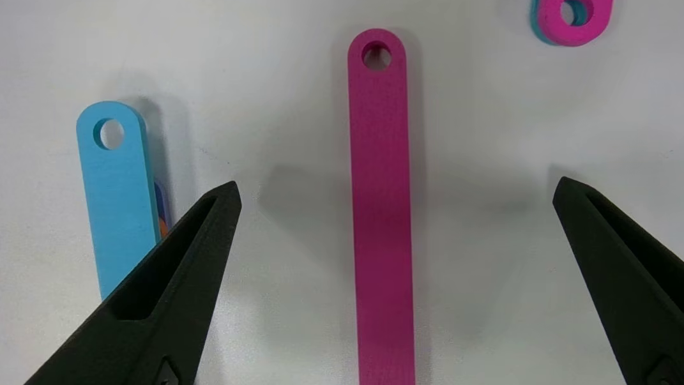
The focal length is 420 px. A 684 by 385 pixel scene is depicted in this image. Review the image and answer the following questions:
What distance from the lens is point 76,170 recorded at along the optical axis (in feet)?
0.467

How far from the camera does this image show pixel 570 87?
5.03 inches

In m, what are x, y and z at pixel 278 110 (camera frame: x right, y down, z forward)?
(-0.020, -0.026, 0.136)

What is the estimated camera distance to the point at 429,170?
13.2 cm

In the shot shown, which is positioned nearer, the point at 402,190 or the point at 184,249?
the point at 184,249

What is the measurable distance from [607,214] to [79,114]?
0.161 metres

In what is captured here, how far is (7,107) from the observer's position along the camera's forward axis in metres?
0.144

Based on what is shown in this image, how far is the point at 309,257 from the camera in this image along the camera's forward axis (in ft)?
0.445

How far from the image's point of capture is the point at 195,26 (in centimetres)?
13.8

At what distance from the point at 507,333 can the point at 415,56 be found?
9.4 centimetres

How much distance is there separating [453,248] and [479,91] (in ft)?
0.165

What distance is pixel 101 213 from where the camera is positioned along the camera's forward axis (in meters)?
0.129

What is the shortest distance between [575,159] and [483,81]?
0.038m

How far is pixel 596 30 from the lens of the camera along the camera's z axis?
0.379ft

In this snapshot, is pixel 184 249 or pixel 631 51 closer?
pixel 184 249

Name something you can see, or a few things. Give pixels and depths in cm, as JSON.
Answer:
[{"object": "pink bar", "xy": [380, 232], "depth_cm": 12.6}]

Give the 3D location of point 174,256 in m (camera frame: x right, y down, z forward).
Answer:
(-0.039, 0.015, 0.098)
